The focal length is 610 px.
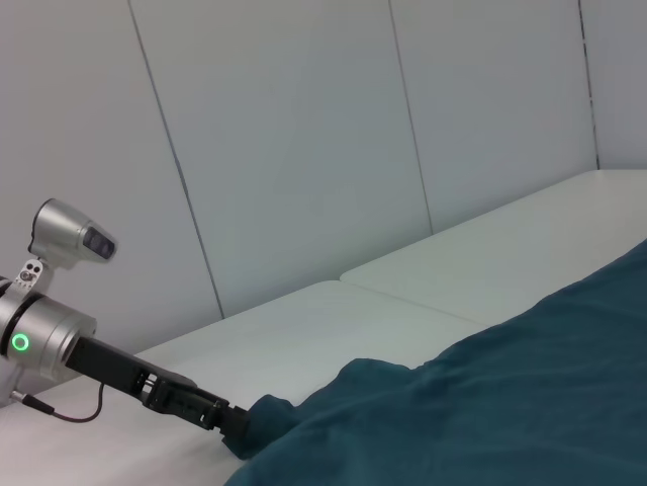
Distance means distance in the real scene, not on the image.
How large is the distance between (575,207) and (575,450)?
64.1 cm

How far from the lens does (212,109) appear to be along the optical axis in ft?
2.818

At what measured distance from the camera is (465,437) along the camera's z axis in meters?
0.452

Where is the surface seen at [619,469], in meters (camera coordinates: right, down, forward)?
(0.182, 0.140, 0.388)

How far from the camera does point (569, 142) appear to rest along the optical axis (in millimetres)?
1175

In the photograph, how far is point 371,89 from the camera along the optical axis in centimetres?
96.7

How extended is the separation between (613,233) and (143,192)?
63.1cm

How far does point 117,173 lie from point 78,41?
0.553ft

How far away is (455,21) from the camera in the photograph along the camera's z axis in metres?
1.016

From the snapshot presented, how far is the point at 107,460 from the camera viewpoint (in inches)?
22.03

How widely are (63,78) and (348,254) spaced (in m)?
0.482

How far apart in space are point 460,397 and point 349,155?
0.546 meters

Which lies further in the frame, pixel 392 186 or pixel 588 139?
pixel 588 139

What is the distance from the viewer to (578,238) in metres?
0.836

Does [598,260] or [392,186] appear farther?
[392,186]

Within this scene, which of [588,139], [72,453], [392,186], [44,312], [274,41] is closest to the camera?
[44,312]

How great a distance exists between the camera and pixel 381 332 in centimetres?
68.8

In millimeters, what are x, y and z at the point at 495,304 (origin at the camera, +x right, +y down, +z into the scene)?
(187, 65, 689)

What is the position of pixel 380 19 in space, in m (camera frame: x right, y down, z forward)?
(0.080, -0.350, 0.954)

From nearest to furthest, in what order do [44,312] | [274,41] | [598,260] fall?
[44,312]
[598,260]
[274,41]

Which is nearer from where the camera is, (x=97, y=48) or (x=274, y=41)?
(x=97, y=48)

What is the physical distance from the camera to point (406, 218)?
1041 millimetres

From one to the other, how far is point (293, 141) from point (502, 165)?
16.39 inches
